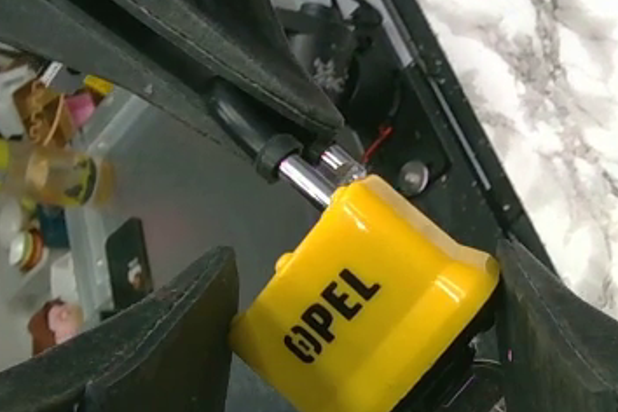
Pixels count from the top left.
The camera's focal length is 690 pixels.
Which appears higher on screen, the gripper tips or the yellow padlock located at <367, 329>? the gripper tips
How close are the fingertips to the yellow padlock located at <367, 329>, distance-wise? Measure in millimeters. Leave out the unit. 26
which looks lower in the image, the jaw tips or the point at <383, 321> the point at <383, 321>
